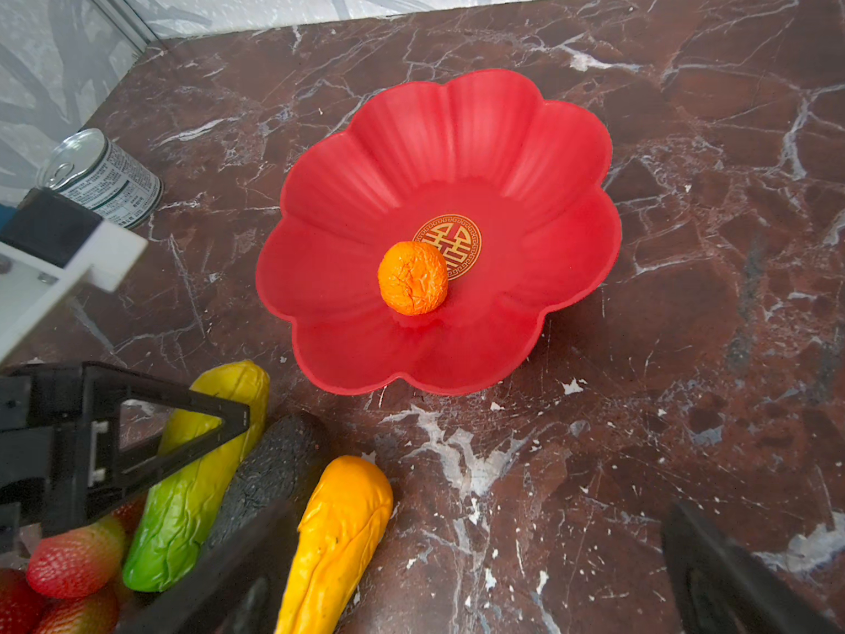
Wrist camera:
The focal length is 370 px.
Along the tool axis, the fruit bowl at (475,103) sits beyond the tool tip by 28 centimeters.
The depth of the orange ball at (413,278) is 24 centimeters.
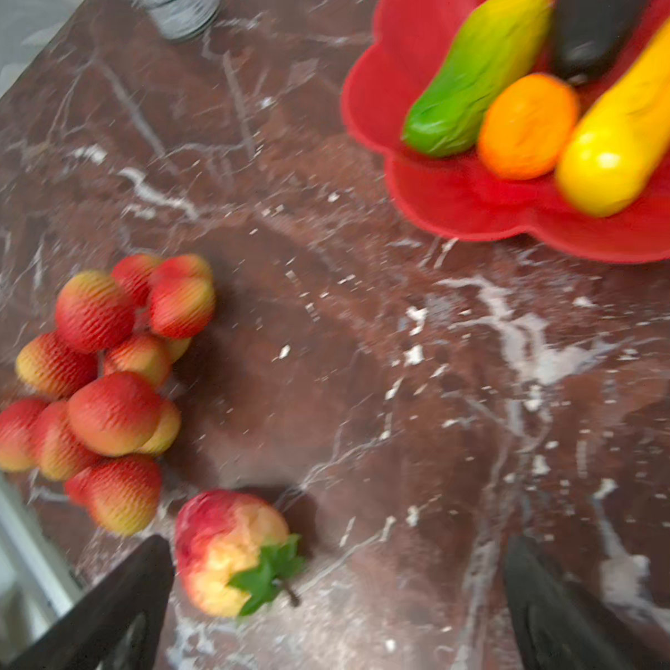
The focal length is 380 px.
Along the tool axis, the red-yellow apple at (229,551) sits beyond the tool tip by 5 centimeters.
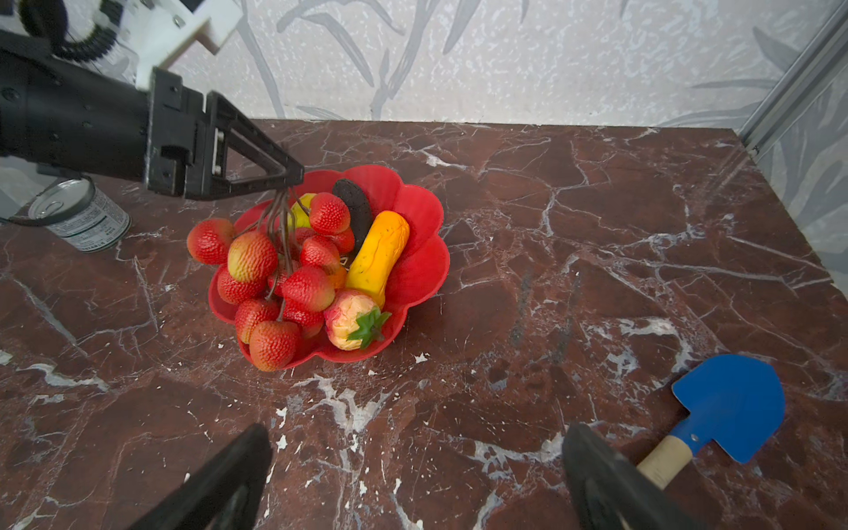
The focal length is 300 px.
Along the tool axis, the red-yellow apple at (349,319) sits beyond the tool tip by 15 centimeters.
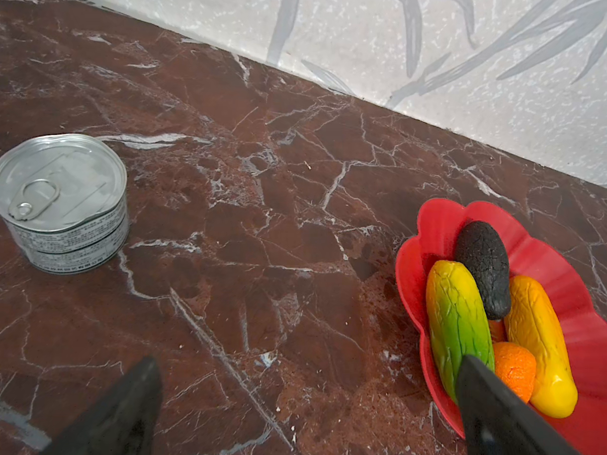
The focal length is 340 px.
Along the tool axis, the red flower-shaped fruit bowl at (599,353) sits beyond the tool tip by 17 centimeters.
